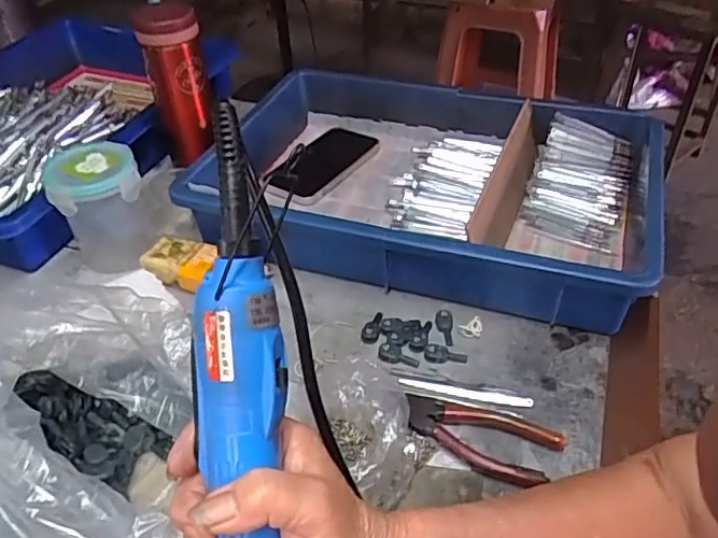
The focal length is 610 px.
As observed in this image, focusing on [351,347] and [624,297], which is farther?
[351,347]

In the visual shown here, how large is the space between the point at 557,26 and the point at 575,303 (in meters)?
1.228

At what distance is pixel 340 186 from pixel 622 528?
454 millimetres

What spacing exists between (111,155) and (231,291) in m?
0.361

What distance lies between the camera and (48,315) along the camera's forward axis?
41.8 centimetres

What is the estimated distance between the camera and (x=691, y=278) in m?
1.327

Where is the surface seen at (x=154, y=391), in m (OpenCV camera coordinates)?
(-0.148, 0.088, 0.446)

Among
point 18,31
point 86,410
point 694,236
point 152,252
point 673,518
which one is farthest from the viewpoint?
point 18,31

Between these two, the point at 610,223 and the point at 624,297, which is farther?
the point at 610,223

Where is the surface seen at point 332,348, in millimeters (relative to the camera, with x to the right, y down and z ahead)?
(-22, 67, 514)

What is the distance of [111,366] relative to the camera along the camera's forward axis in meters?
0.445

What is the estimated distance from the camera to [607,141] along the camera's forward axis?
0.616m

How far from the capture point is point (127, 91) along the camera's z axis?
2.904 feet

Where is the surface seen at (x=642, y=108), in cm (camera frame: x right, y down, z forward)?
(79.7, -45.3, 169.3)

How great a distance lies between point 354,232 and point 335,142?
0.267 m

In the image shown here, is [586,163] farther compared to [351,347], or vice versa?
[586,163]

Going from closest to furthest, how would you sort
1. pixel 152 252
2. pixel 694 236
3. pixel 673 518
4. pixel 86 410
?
1. pixel 673 518
2. pixel 86 410
3. pixel 152 252
4. pixel 694 236

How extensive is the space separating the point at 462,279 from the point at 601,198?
197mm

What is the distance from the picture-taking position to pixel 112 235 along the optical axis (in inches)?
23.29

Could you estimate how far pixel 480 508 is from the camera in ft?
1.031

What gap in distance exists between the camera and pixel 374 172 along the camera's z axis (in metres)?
0.688

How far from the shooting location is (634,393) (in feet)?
1.471

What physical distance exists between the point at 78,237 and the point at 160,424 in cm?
24.3
